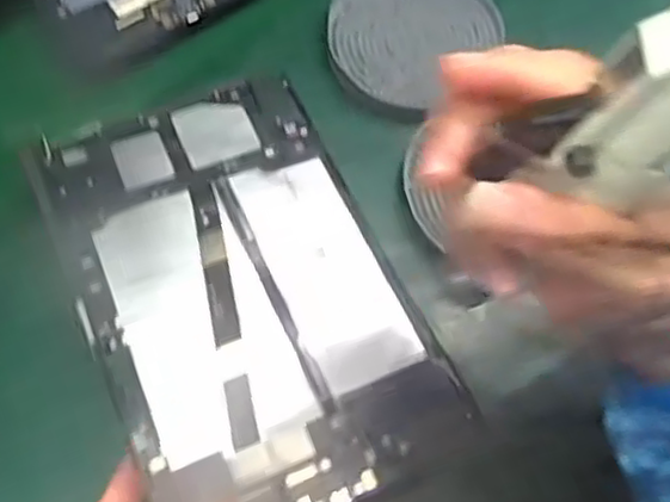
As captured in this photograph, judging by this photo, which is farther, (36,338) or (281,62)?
(281,62)

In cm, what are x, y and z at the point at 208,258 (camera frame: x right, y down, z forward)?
(-6.6, 0.3, 42.0)

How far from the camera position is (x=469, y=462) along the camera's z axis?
1.250ft

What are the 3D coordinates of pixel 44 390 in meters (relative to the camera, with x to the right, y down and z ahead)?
(-0.153, 0.072, 0.435)

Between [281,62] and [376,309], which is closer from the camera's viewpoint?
[376,309]

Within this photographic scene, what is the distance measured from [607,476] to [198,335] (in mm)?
199

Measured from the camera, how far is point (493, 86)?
0.762ft

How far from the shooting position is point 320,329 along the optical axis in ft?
1.333

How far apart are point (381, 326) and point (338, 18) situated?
0.705 feet

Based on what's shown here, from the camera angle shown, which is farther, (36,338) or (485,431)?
(36,338)

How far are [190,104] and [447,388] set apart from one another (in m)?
0.217

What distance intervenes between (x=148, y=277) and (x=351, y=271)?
0.104 metres

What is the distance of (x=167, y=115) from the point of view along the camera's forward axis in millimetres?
459

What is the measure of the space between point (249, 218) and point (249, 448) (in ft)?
0.392

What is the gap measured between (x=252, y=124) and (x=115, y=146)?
78 mm

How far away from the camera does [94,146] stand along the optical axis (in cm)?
44.5

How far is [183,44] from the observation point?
493mm

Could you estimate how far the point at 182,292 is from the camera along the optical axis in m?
0.411

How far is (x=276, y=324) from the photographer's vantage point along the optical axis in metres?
0.406

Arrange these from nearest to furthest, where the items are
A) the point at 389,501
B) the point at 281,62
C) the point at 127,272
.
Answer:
the point at 389,501, the point at 127,272, the point at 281,62

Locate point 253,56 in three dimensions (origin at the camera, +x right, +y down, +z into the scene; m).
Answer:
(-0.051, -0.122, 0.489)

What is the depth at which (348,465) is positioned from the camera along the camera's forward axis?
0.376 m

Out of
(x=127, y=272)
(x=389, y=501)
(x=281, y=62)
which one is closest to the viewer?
(x=389, y=501)
